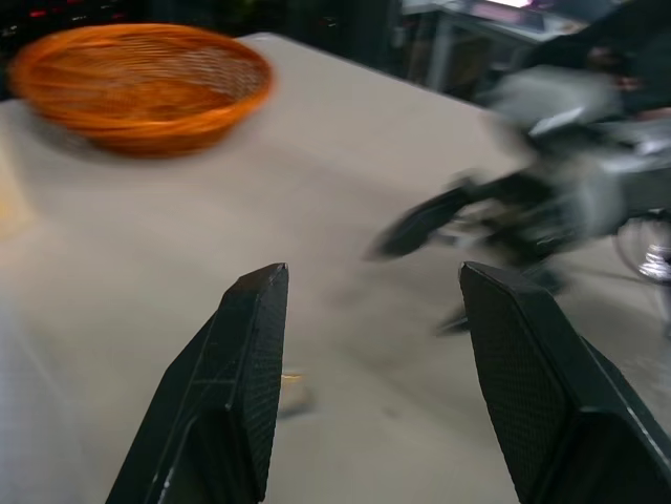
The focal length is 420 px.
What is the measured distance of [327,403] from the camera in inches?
11.08

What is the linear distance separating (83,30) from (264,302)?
601 millimetres

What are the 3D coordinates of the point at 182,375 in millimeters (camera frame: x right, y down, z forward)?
(-24, 19, 64)

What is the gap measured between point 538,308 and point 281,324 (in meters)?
0.051

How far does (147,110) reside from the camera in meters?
0.531

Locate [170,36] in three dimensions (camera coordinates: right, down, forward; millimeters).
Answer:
(-223, -293, 555)

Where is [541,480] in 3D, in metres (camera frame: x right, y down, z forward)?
(0.032, 0.036, 0.065)

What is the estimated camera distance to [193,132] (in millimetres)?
435

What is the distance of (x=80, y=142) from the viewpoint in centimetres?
47.6

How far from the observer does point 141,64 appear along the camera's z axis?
55.6cm

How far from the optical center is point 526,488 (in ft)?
0.226

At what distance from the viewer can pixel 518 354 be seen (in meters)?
0.071

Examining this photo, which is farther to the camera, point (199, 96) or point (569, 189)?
point (199, 96)

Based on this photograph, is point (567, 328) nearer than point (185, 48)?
Yes

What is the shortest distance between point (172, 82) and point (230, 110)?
7.39 inches

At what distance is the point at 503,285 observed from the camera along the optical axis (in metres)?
0.080

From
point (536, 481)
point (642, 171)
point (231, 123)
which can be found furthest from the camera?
point (231, 123)

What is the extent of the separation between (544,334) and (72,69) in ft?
1.983

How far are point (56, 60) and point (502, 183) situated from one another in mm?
524

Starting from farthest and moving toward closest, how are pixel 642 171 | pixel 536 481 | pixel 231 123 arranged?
pixel 231 123 > pixel 642 171 > pixel 536 481

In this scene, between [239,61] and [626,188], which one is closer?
[626,188]

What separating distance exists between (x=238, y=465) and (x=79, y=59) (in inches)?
23.80

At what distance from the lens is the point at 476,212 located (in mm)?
302
